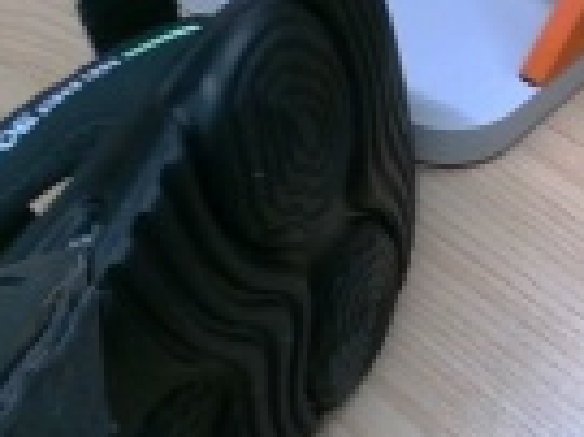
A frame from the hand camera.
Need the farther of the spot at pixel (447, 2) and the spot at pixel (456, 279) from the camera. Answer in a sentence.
The spot at pixel (447, 2) is the farther one.
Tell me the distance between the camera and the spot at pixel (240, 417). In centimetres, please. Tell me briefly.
Approximately 16.6 centimetres.
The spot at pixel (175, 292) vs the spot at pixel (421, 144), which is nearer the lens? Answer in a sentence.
The closer one is the spot at pixel (175, 292).
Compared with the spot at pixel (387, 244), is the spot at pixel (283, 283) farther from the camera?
No
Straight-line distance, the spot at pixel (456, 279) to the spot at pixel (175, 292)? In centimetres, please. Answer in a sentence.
I get 9.6 centimetres.
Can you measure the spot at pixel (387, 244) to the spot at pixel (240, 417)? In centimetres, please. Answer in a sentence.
The distance is about 5.0 centimetres.
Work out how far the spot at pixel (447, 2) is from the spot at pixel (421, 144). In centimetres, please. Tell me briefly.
Looks like 5.0 centimetres.
